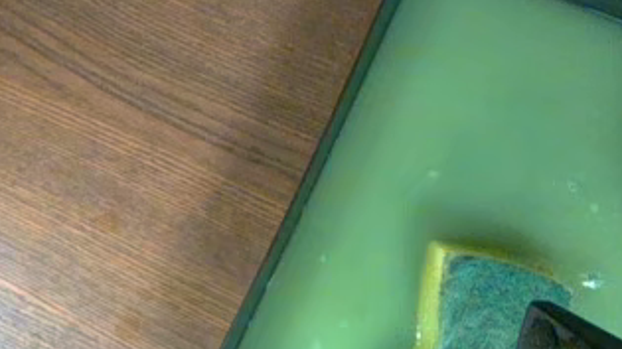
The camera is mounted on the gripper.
(1) From the spot at pixel (561, 105), how far is the spot at pixel (441, 324), in centimeters?
Solution: 11.5 centimetres.
(2) Can you tell how far the spot at pixel (235, 298) is from the camera, in centimeters?
Solution: 30.8 centimetres.
(3) Estimate how far from the lens the spot at pixel (311, 221) is. Answer in centimeters.
Solution: 30.7 centimetres.
(4) Camera distance of the spot at pixel (97, 119), in centimeters?
Solution: 31.0 centimetres.
(5) how far away is the spot at pixel (287, 56) from the camera in this shot
Answer in centimeters.
Solution: 31.6 centimetres.
